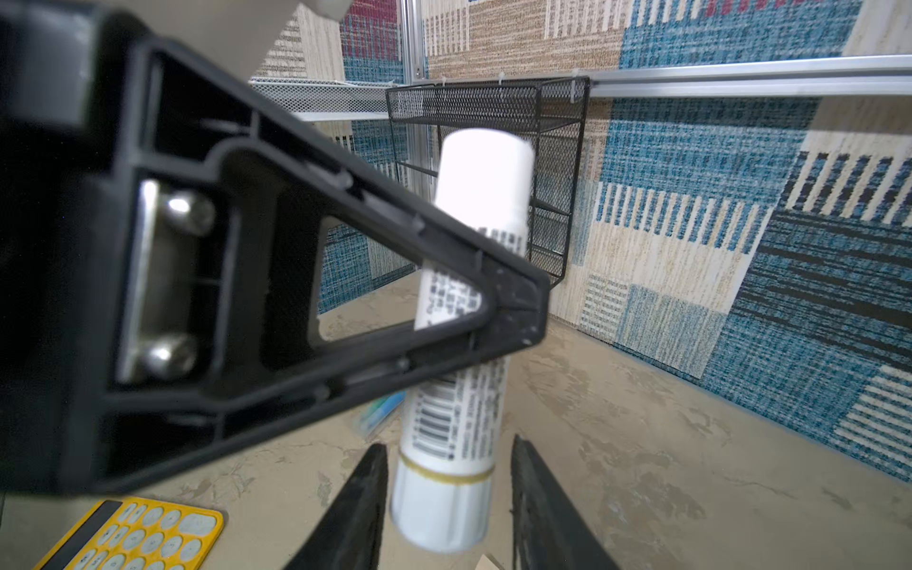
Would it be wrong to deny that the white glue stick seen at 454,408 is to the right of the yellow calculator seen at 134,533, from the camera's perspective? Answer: Yes.
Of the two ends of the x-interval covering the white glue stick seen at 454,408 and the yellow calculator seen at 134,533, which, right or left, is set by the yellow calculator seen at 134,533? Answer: Left.
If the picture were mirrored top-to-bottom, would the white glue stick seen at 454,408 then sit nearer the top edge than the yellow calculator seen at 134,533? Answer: No.
